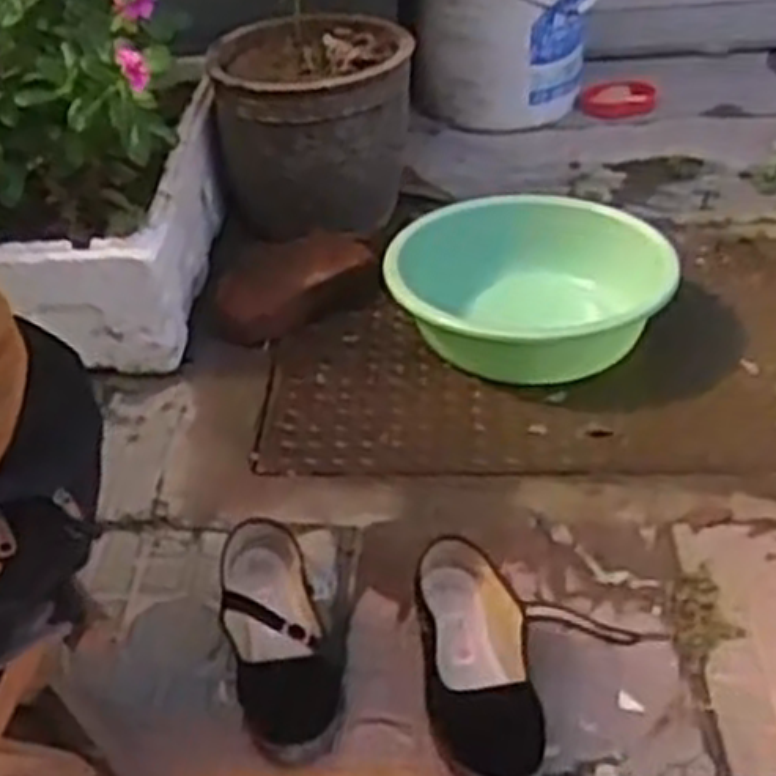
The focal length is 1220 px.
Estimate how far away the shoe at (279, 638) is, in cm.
106.2
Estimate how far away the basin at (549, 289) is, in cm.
152.0
